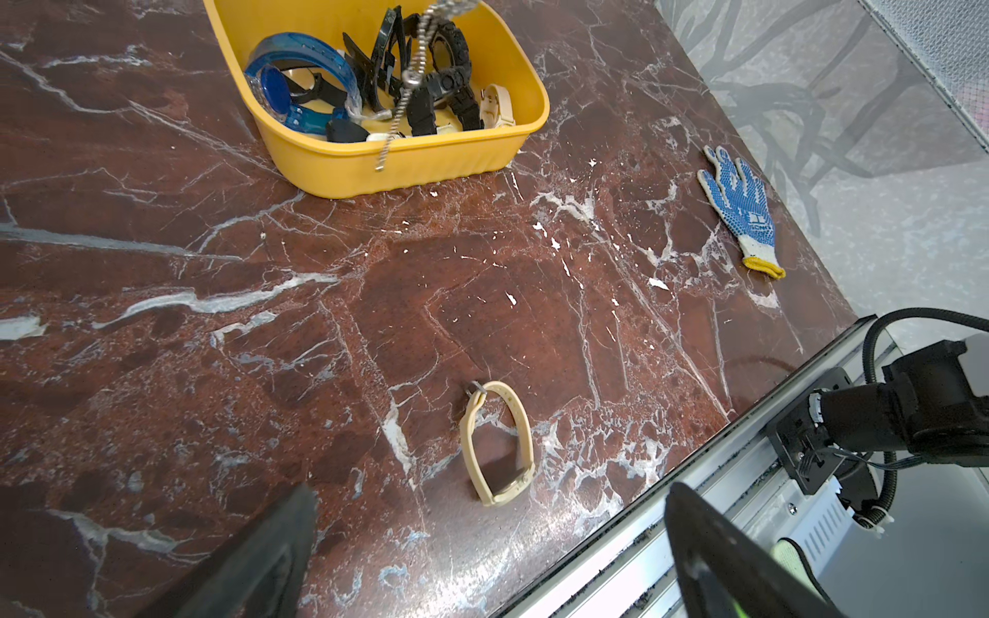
The lateral offset of the yellow storage box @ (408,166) from the gripper fingertips is 6.4 cm to the left.
Measured from the fingertips, the beige watch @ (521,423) is 16.5 cm away.
Looking down the gripper's axis, the fingertips are behind the yellow storage box by 21.9 cm.
In the eye-in-hand camera, the up/down gap between the gripper's aim and the yellow storage box is 5.9 cm up.
